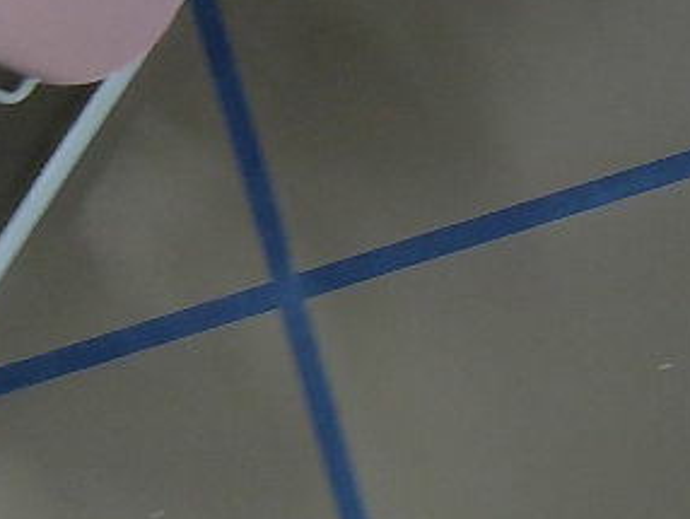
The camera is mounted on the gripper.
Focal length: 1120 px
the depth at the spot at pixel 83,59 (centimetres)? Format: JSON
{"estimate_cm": 35.0}
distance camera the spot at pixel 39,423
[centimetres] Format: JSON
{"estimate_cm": 42.1}
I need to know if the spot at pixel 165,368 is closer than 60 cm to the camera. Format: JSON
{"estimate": true}
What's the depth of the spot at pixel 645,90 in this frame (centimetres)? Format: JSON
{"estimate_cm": 40.7}
